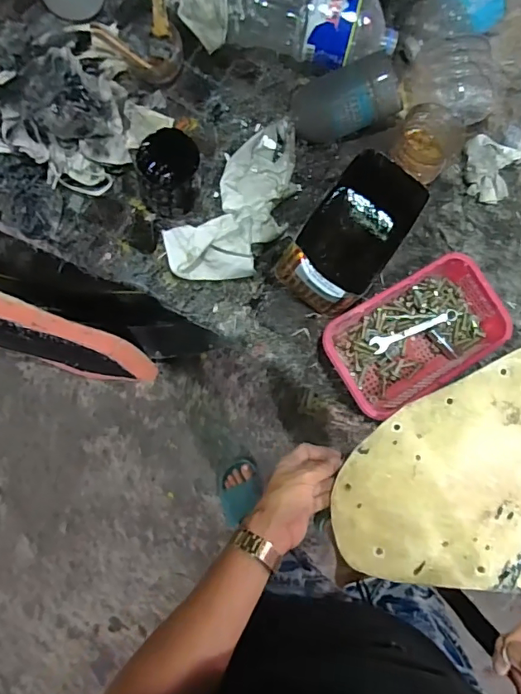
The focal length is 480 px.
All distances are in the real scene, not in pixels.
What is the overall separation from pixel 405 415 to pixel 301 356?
158 millimetres

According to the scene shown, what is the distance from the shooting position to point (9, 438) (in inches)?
53.44

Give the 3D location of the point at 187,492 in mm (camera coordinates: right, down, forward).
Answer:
(-200, 401, 1333)

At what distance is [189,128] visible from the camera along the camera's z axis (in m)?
0.661

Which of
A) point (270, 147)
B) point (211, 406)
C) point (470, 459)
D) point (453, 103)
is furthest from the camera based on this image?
point (211, 406)

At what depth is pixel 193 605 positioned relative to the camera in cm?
41.9

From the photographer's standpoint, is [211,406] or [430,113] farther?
[211,406]

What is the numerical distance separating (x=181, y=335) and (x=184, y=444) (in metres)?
0.305

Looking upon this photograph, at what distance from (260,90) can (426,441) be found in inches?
21.03

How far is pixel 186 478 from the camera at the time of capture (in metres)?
1.342

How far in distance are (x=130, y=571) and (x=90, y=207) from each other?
3.449 feet

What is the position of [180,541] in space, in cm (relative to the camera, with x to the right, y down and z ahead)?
(-21.5, 52.9, 131.7)

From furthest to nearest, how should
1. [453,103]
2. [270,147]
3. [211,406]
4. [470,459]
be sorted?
[211,406] → [270,147] → [453,103] → [470,459]

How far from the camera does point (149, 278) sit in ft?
2.056

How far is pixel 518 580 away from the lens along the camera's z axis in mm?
486

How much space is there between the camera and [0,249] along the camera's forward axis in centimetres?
138.3

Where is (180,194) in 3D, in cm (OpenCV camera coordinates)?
(-9.6, -18.6, 58.3)

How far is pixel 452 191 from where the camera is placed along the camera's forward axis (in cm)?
66.2

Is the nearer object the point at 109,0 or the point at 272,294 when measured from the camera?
the point at 272,294

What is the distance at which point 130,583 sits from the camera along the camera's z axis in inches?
51.84

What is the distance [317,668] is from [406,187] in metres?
0.497

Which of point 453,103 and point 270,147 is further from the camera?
point 270,147

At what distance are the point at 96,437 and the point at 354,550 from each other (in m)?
1.058
